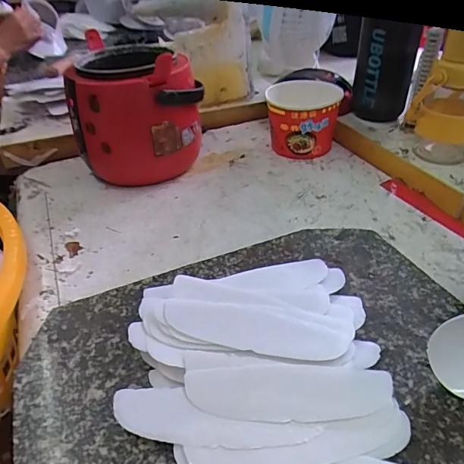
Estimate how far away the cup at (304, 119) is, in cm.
69.4
